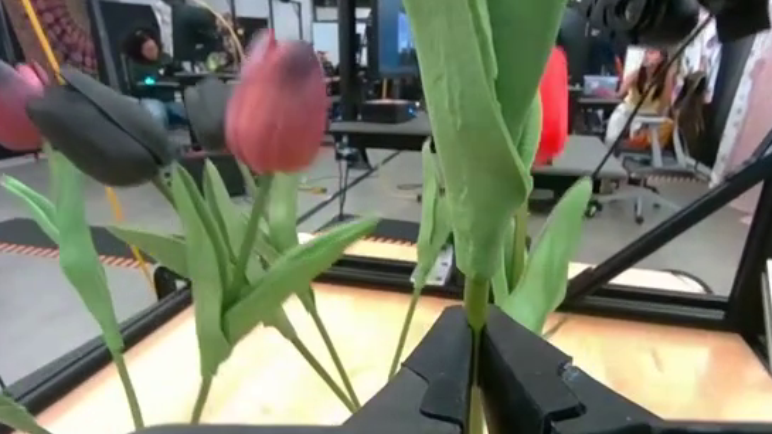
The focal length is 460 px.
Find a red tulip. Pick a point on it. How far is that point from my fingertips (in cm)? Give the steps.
Where the fingertips would meet: pixel (468, 334), depth ~ 11.0 cm
Red tulip: pixel (275, 122), depth ~ 15.4 cm
Forward = object depth - fingertip depth = 15.4 - 11.0 = 4.4 cm
Right of the fingertips ~ -6.1 cm
Down from the fingertips ~ -6.3 cm
Straight-line distance = sqrt(forward**2 + right**2 + down**2) = sqrt(4.4**2 + (-6.1)**2 + (-6.3)**2) = 9.8 cm
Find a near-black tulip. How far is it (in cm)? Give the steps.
Location: (92, 122)
Edges: (72, 161), (129, 98)
Span in the image = sqrt((129 - 72)**2 + (161 - 98)**2) = 85 px
True span ~ 3.2 cm
Distance from the camera = focal length * true span / span in the image = 460 * 3.2 / 85 = 17.3 cm
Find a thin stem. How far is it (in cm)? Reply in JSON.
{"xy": [259, 202], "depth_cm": 17.7}
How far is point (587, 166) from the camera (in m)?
1.174
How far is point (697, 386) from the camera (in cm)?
50.0
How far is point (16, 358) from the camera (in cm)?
193.6
